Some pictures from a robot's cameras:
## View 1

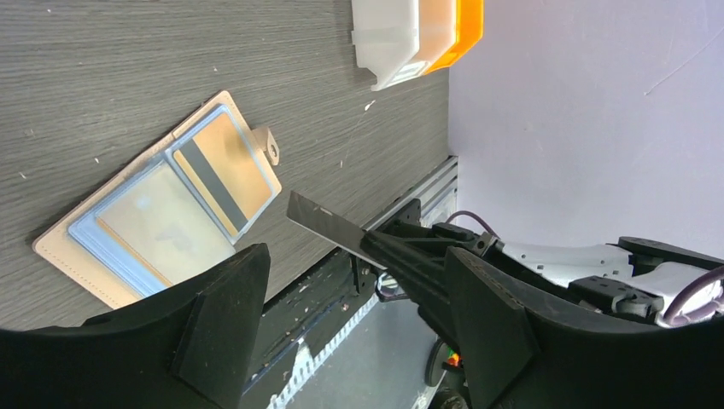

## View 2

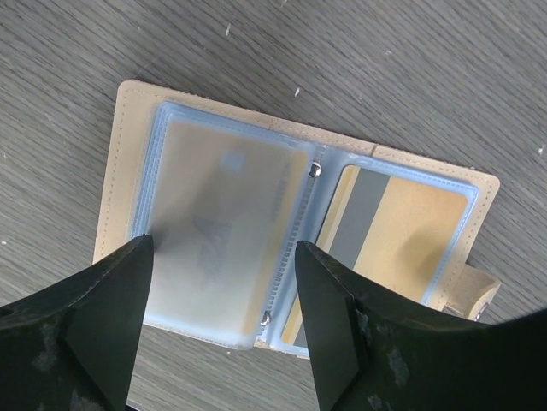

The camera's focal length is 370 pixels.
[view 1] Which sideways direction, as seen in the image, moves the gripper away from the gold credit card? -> Right
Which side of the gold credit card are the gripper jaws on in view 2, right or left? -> Left
